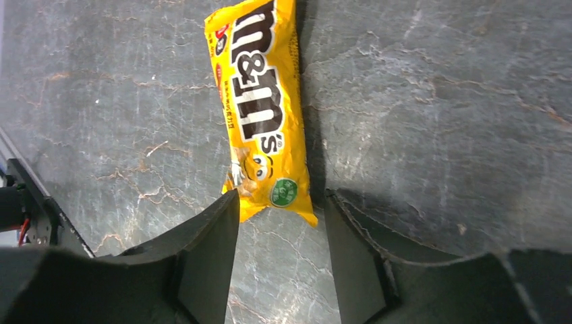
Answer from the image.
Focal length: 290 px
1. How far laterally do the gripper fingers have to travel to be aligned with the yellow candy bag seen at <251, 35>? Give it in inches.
Left 0.6 in.
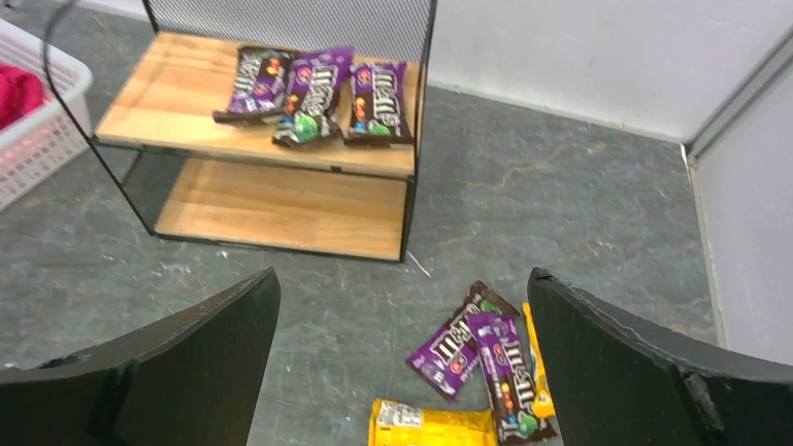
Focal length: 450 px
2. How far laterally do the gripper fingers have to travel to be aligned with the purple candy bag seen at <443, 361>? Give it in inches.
Right 1.5 in.
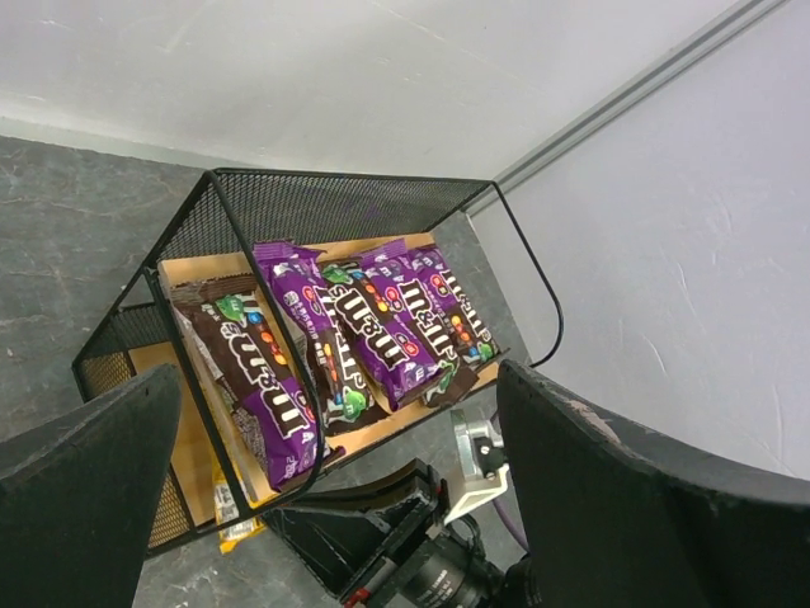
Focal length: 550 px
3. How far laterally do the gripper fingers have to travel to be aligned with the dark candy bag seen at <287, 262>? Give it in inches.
Left 1.2 in.
